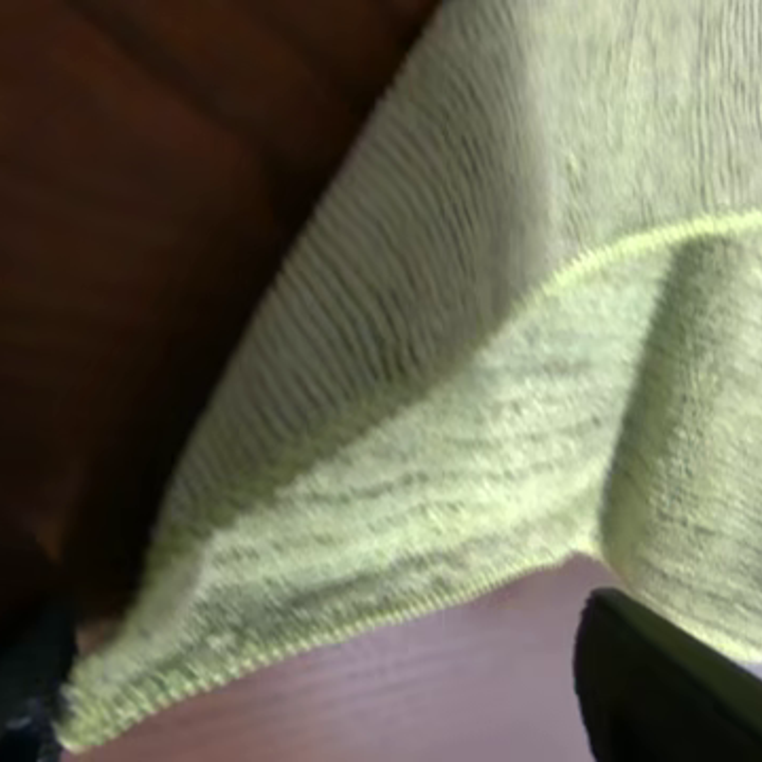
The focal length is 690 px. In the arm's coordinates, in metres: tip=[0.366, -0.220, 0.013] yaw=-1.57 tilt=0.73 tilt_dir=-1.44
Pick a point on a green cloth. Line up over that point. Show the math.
Green cloth: at (606, 352)
Going straight down, the gripper lands at: (232, 568)
Gap right in the picture ≈ 0.104 m
Gap up in the picture ≈ 0.015 m
Picture right, in the arm's axes = (cos(yaw), sin(yaw)) = (cos(-1.57), sin(-1.57)) = (0.001, -1.000)
Picture up, in the arm's axes = (-sin(yaw), cos(yaw)) = (1.000, 0.001)
Move = gap right × picture right + gap up × picture up = 0.104 × (0.001, -1.000) + 0.015 × (1.000, 0.001) = (0.015, -0.104) m
Goal = tip + move = (0.366, -0.220) + (0.015, -0.104) = (0.381, -0.324) m
Distance to move = √(0.015² + (-0.104)²) = 0.105 m
Already lined up (within 0.02 m)? 0.105 ≥ 0.02, so no
